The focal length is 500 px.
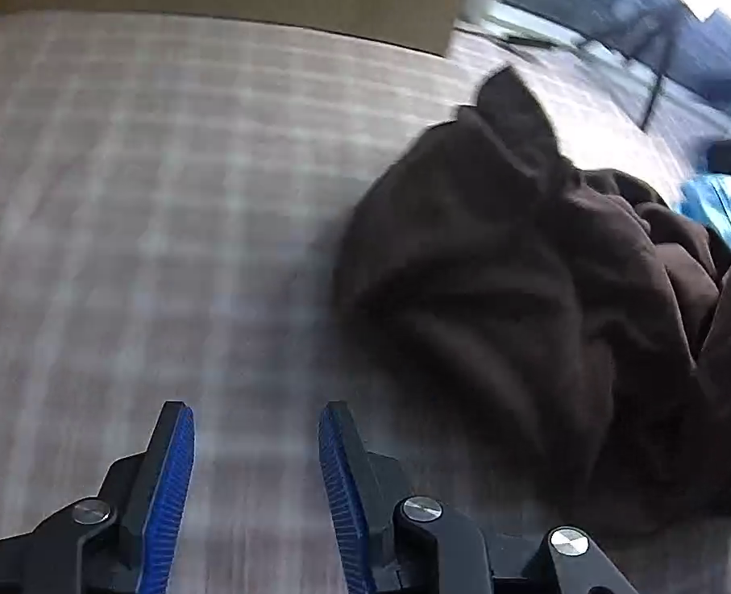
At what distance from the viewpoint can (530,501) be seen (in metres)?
0.26

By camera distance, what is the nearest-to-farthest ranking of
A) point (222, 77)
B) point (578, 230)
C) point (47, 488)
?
point (47, 488), point (578, 230), point (222, 77)

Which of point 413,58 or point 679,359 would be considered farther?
point 413,58

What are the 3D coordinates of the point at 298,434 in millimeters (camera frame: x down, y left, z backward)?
(69, 32, -241)

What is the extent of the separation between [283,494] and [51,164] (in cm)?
26.1

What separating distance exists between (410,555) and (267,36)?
45.8cm

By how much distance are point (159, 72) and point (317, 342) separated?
266 millimetres

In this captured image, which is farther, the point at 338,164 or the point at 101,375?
the point at 338,164

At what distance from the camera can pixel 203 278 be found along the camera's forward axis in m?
0.27

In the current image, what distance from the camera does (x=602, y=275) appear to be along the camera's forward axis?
261 mm

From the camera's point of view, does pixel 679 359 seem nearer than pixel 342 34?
Yes

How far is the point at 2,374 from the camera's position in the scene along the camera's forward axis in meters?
0.21

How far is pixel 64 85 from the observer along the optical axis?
0.32 m

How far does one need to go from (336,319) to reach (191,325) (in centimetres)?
8.1

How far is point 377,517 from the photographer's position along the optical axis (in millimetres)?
77

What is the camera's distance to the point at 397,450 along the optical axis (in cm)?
25.3

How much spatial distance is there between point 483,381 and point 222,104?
27.2 centimetres

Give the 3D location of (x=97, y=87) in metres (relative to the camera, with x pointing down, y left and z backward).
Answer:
(-0.169, 0.206, -0.328)

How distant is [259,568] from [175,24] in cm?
45.1

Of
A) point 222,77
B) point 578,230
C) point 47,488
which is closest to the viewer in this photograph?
point 47,488

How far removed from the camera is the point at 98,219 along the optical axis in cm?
26.7

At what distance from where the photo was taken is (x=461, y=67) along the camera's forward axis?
0.49 m

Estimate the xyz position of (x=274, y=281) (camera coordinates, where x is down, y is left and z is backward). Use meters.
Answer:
(-0.009, 0.052, -0.281)
